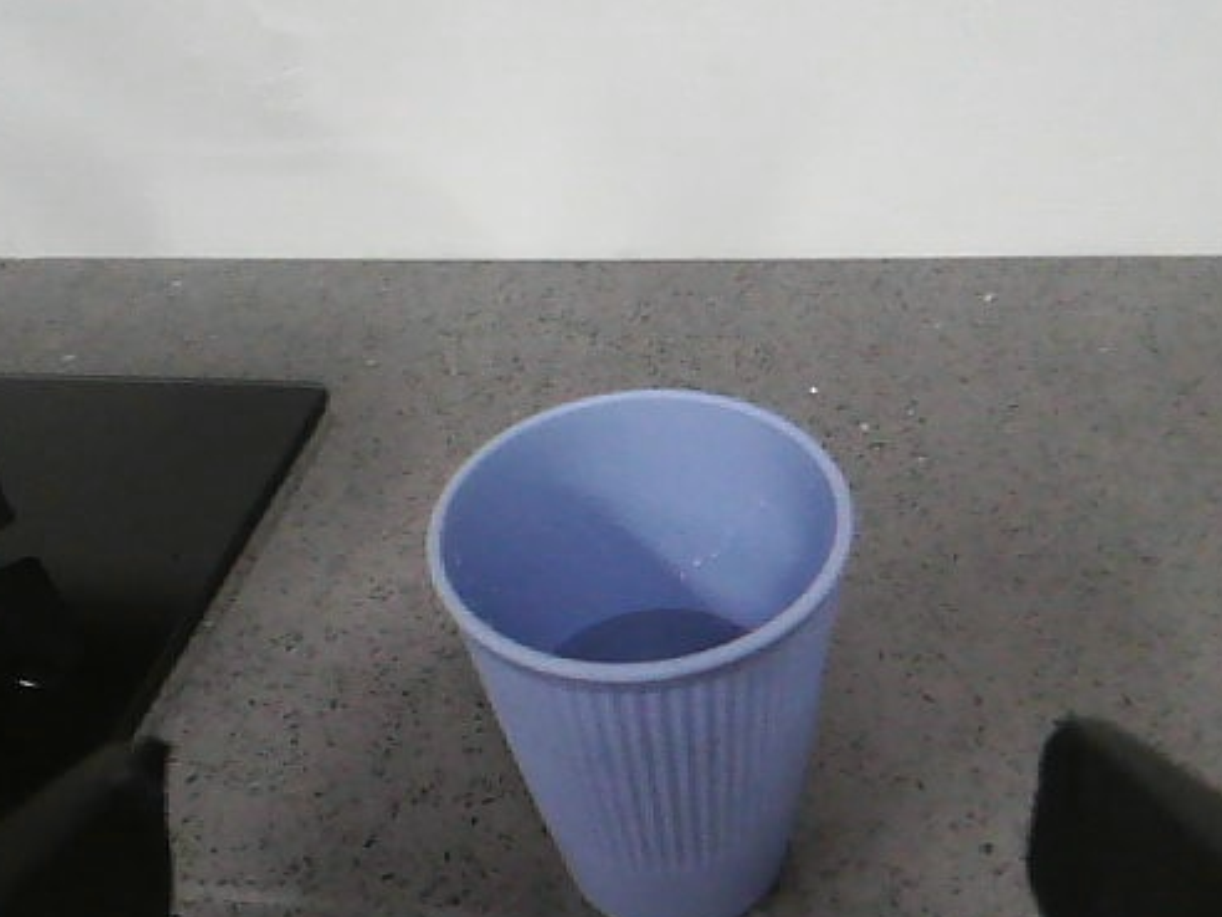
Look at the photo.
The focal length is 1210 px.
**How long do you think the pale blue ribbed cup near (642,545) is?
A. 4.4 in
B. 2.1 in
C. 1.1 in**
A

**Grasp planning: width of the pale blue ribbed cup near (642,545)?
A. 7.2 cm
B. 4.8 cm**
A

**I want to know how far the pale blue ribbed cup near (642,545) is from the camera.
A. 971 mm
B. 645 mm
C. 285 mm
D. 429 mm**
C

